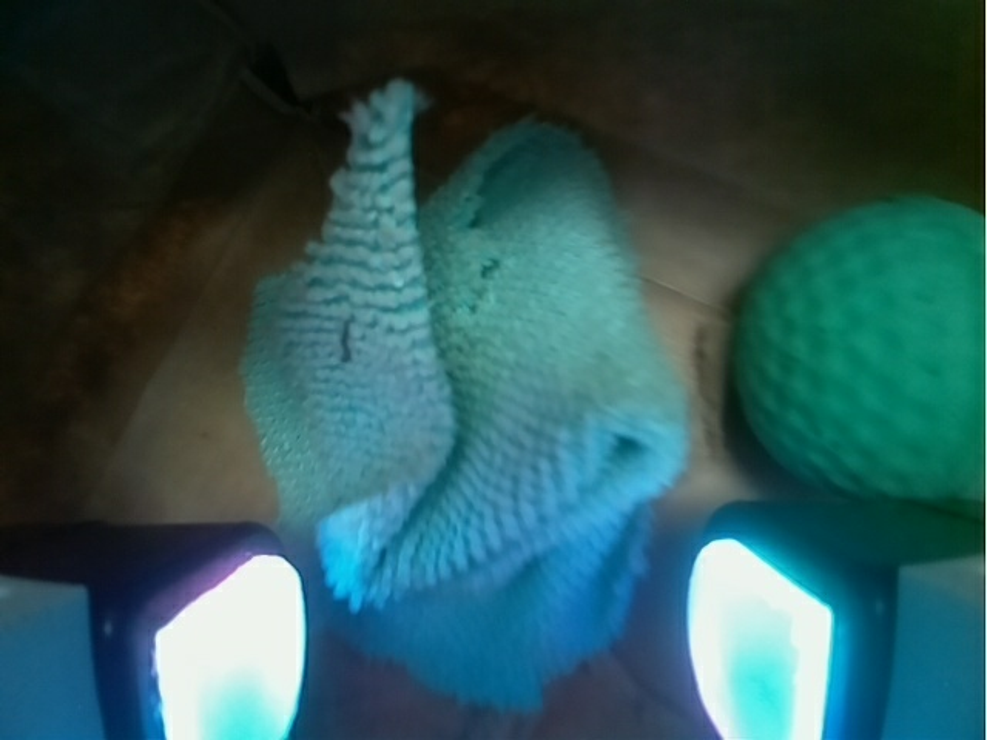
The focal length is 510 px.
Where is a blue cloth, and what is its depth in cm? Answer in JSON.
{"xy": [471, 401], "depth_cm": 6.0}
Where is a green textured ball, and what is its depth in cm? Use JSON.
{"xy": [864, 347], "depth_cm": 5.6}
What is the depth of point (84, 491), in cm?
9.4
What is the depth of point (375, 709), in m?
0.082
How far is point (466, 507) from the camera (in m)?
0.061
